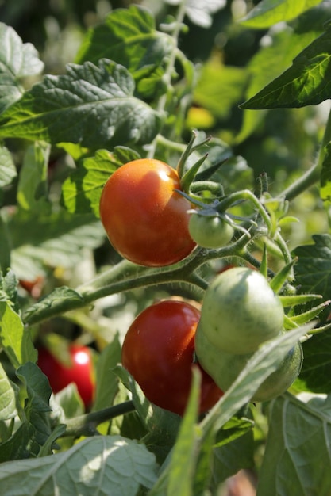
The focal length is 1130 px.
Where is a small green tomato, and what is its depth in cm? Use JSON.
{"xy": [209, 230], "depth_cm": 36.6}
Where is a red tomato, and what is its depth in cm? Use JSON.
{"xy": [167, 356], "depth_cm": 42.7}
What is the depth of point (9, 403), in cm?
40.4
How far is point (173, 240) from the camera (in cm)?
41.3
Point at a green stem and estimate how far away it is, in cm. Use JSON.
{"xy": [132, 281], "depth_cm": 44.0}
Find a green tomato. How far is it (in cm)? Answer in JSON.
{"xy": [236, 363], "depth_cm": 37.5}
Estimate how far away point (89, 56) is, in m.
0.53
